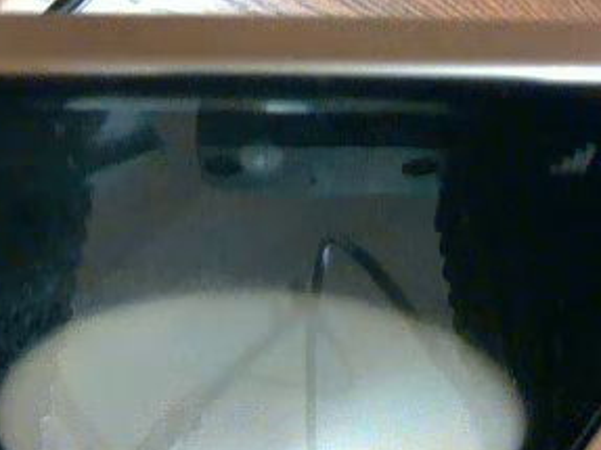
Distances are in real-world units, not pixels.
straight-line distance the spot at pixel 537,434 to the spot at pixel 36,57: 6.3 cm.
viewer distance to the spot at pixel 375,390: 7.1 cm.
farther item, the spot at pixel 36,57 vs the spot at pixel 179,423: The spot at pixel 179,423.
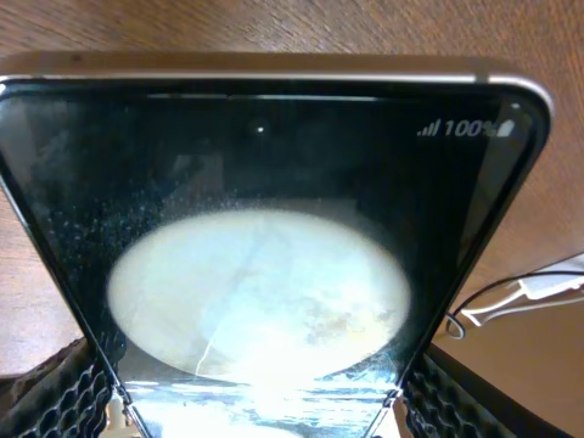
straight-line distance the spot at pixel 10,331 to the spot at pixel 314,332: 25.5 cm.
viewer distance to the spot at pixel 427,377: 8.7 cm.
farther item, the spot at pixel 288,281 vs the spot at pixel 3,314: The spot at pixel 3,314.
